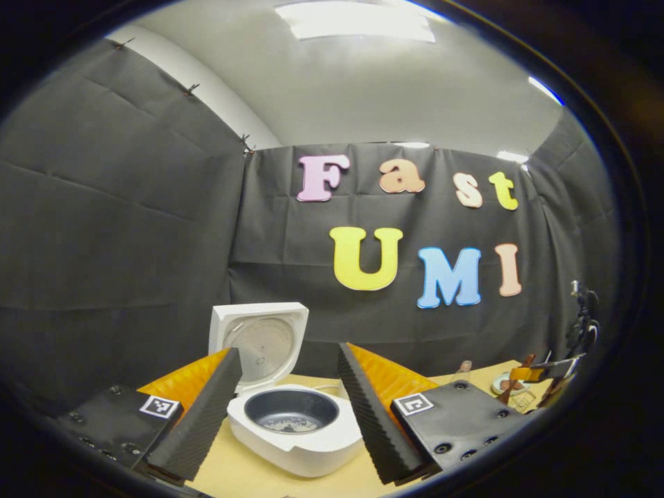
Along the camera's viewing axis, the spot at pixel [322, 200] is 116.7cm out.
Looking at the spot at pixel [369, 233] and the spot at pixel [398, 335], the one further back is the spot at pixel [369, 233].
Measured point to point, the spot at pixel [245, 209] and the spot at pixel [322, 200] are 45.4cm apart.
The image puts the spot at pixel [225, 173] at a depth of 108.9cm.
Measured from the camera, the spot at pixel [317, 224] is 112.0cm away.
